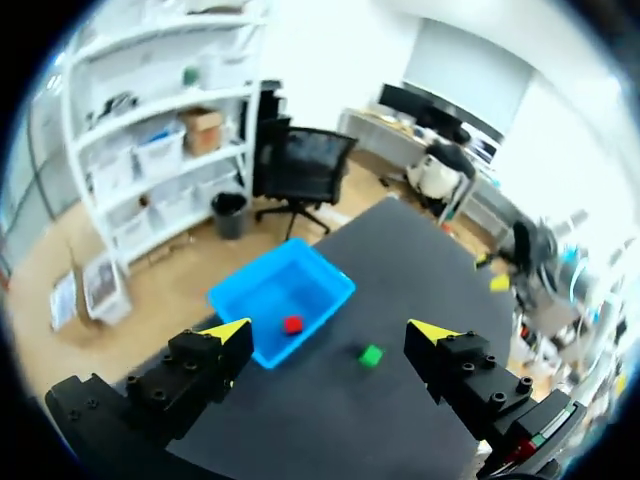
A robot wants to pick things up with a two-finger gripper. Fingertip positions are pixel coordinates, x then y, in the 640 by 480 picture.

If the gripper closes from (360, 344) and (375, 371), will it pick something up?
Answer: Yes

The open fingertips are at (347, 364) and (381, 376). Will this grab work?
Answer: No

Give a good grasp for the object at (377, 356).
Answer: [[358, 350], [378, 364]]

